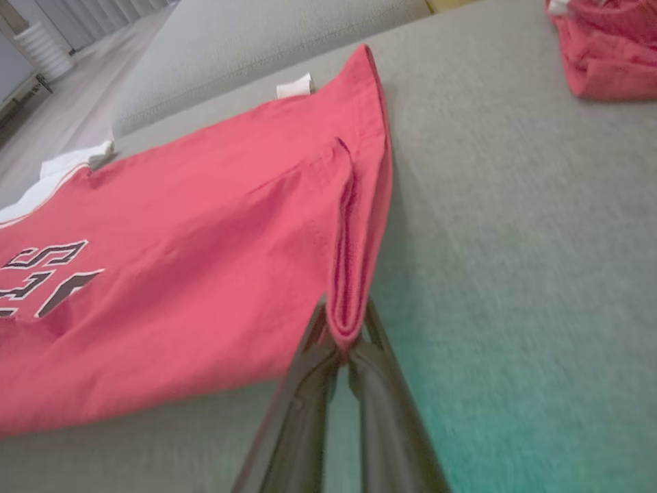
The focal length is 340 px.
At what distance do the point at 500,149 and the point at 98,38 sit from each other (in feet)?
14.414

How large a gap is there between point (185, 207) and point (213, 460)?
0.500 ft

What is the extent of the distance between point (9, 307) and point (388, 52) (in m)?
0.329

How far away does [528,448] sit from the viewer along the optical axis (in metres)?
0.101

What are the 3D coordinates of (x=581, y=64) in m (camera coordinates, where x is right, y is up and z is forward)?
(0.134, 0.097, 0.178)

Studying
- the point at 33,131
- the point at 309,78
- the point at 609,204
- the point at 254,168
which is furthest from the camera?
the point at 33,131

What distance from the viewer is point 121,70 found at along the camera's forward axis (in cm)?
225.5

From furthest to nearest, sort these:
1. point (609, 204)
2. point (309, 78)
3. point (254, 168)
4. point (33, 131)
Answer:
point (33, 131)
point (309, 78)
point (254, 168)
point (609, 204)

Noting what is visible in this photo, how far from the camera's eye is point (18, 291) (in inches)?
8.85

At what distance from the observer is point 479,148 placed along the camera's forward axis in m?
0.177

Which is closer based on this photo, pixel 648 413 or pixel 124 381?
pixel 648 413

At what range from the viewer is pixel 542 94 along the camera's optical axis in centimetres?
18.7

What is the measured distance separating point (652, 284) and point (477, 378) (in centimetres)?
7.2

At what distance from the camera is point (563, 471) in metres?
0.095

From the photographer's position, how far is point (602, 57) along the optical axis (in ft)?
0.549

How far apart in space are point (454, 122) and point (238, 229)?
0.134 meters

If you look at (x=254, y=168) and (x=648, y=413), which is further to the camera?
(x=254, y=168)

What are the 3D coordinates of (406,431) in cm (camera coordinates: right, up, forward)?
(1.4, -3.3, 5.8)

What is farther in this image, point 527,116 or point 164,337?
point 527,116

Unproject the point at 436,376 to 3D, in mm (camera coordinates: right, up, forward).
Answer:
(40, -49, 121)

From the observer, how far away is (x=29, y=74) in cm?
249.7

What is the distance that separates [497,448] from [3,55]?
3436 mm

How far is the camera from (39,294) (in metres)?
0.213
